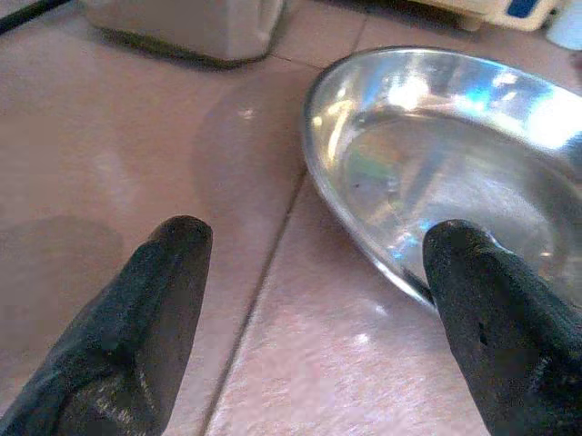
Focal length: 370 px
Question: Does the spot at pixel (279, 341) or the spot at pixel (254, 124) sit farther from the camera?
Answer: spot at pixel (254, 124)

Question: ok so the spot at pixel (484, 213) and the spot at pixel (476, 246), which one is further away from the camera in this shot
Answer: spot at pixel (484, 213)

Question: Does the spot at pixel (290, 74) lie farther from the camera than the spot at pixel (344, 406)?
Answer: Yes.

